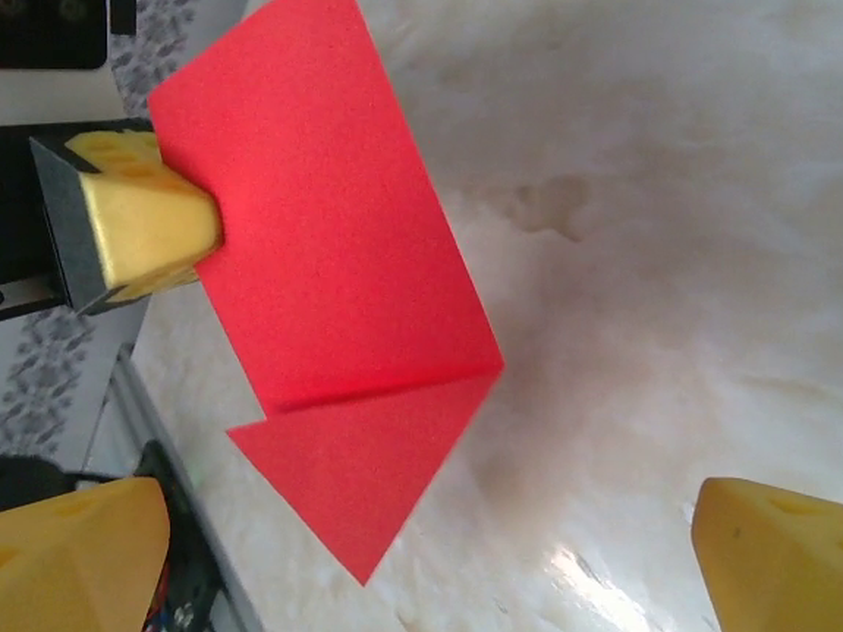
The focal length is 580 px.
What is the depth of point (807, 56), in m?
0.176
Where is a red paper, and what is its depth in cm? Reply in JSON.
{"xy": [337, 283], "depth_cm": 15.0}
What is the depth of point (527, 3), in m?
0.280
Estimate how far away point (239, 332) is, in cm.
18.1
